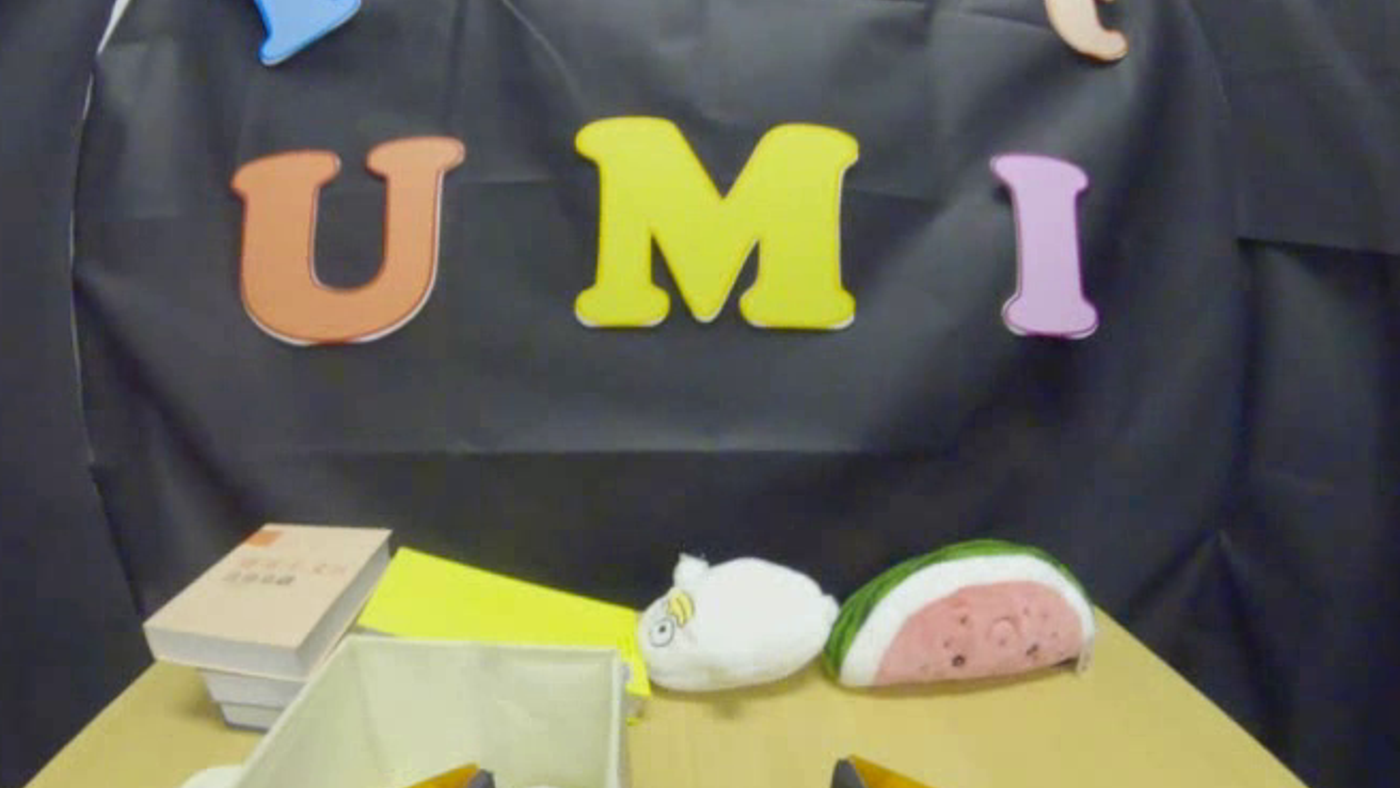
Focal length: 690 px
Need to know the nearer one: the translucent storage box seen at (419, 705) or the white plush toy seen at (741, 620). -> translucent storage box
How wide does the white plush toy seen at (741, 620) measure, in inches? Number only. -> 7
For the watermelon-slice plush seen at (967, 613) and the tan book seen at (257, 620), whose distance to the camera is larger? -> watermelon-slice plush
